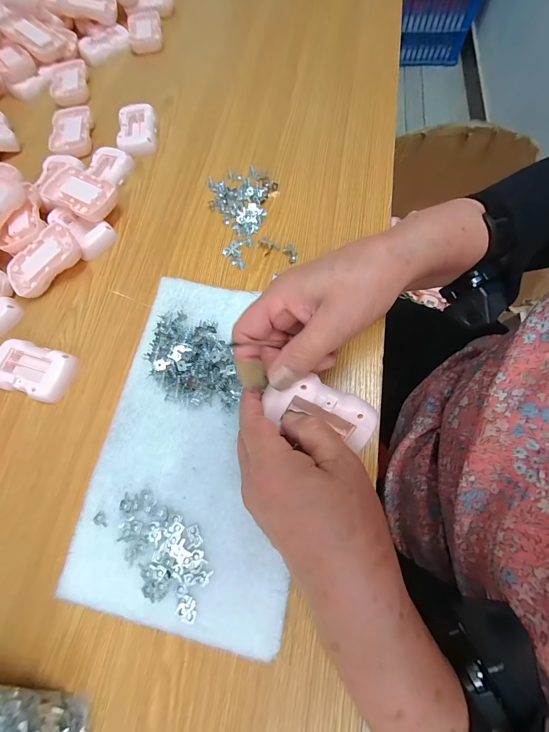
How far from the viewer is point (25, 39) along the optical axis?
1.501 feet

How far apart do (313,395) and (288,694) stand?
0.722 feet

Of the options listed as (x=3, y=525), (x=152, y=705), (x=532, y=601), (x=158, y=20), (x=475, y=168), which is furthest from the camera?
(x=475, y=168)

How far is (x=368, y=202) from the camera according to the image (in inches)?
14.30

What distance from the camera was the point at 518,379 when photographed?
0.707 ft

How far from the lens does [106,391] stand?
0.986 feet

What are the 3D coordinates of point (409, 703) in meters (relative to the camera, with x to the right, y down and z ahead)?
(0.061, 0.154, 0.134)

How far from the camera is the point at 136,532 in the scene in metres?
0.247

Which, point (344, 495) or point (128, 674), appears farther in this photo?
point (128, 674)

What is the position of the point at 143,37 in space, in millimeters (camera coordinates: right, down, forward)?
(-218, -544, 488)

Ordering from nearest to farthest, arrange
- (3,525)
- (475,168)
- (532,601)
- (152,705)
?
1. (532,601)
2. (152,705)
3. (3,525)
4. (475,168)

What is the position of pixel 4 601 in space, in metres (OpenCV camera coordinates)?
(-0.222, 0.193, 0.242)

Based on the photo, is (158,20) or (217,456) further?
(158,20)

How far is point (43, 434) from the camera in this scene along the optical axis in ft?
0.943

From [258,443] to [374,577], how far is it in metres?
0.090

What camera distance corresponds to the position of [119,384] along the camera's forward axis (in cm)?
29.9

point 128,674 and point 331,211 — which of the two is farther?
point 331,211

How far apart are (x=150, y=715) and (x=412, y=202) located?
4.224 ft

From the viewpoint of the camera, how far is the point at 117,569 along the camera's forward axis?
0.239 metres

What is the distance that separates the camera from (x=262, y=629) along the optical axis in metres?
0.222

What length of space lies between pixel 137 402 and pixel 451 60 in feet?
7.244

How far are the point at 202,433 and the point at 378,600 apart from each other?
18.1 cm

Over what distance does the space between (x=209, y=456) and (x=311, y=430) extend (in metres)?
0.117
